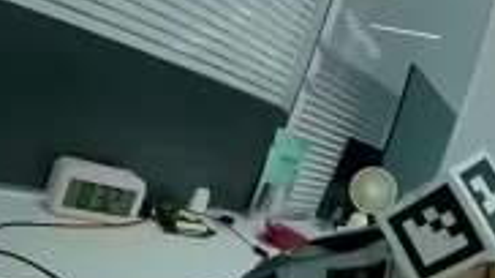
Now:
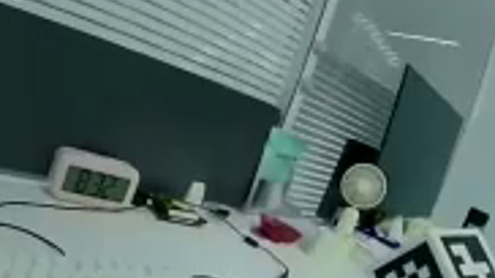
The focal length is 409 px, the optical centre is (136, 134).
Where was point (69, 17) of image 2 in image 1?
[61, 9]
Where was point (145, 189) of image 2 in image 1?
[150, 199]
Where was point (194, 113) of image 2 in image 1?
[199, 115]
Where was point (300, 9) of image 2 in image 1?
[305, 4]
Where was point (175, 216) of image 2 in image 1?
[182, 229]
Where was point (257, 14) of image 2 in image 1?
[261, 9]
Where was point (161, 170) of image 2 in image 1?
[165, 176]
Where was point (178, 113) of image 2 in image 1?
[182, 115]
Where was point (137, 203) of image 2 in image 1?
[142, 215]
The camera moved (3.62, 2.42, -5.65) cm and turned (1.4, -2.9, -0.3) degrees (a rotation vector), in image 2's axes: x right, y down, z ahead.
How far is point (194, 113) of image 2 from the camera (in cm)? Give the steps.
In image 1: (199, 115)
Lens distortion: small
Without the rotation = (199, 115) rotated by (-1.4, 2.9, 0.3) degrees = (220, 125)
Disparity in x = 220 - 194 = 26 px
Pixels from centre = 220 - 136 = 84 px
Depth = (focal length · move right - pixels from centre · move ahead) / disparity = (409 · 3.62 - 84 · (-5.65)) / 26 = (1480.58 - (-474.6)) / 26 = 1955.18 / 26 = 75.2 cm
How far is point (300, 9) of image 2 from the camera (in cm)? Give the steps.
In image 1: (305, 4)
Lens distortion: too large to triangulate
Depth by eye ≈ 88.6 cm
